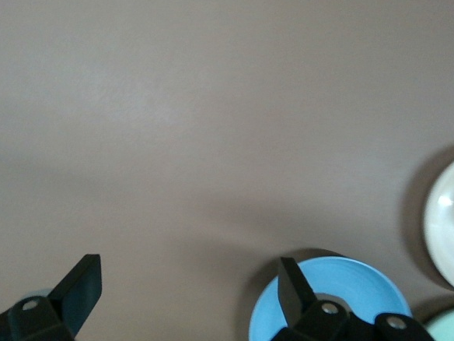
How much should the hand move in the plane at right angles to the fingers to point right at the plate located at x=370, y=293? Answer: right by 0.213 metres, then down by 0.128 metres
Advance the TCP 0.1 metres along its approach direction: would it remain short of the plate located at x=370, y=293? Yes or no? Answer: yes
